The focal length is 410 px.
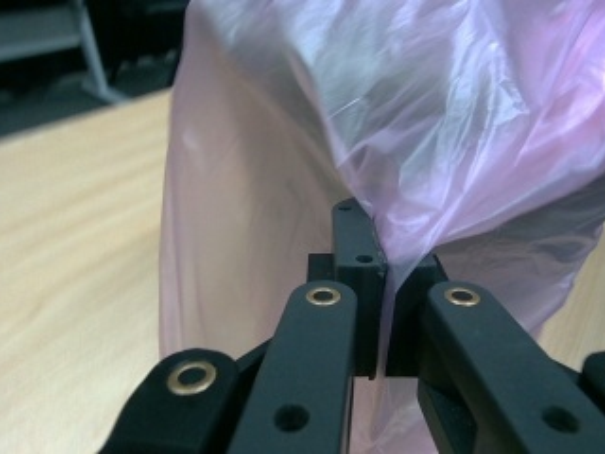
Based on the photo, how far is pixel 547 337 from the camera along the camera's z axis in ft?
0.910

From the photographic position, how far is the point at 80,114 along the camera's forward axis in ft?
6.198

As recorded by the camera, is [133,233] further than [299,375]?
Yes

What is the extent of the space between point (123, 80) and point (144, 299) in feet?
7.176

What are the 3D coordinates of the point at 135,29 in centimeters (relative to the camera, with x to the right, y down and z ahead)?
(-83.7, -99.5, 212.7)

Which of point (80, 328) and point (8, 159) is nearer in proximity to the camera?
point (80, 328)

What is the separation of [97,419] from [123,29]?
7.480ft

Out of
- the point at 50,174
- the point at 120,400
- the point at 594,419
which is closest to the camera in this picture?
the point at 594,419

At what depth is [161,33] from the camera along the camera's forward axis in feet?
7.302

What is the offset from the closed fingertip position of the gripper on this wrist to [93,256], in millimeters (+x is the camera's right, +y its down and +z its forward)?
(-178, 15, 214)

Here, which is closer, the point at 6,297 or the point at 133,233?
the point at 6,297

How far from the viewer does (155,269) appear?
1.041 feet

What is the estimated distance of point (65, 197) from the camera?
1.251ft

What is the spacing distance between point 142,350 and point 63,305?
2.82 inches

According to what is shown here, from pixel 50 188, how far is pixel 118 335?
19.4 cm

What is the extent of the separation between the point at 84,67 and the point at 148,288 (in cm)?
219.9

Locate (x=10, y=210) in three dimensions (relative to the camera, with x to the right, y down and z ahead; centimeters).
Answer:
(-24.6, -1.4, 36.5)

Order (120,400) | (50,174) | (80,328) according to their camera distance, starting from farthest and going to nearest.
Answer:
(50,174) → (80,328) → (120,400)

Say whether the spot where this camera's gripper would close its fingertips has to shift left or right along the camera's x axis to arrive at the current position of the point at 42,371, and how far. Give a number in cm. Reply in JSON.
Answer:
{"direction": "left", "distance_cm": 17.1}

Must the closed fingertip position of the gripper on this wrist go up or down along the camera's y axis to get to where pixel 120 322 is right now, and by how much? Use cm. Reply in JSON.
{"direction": "down", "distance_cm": 5.6}

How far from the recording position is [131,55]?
7.172ft

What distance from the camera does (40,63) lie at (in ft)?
6.430

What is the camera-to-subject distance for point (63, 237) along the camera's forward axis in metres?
0.342

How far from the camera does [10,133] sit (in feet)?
5.717

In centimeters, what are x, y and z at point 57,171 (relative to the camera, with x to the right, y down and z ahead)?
(-23.5, -5.4, 41.4)

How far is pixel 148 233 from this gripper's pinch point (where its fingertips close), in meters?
0.276
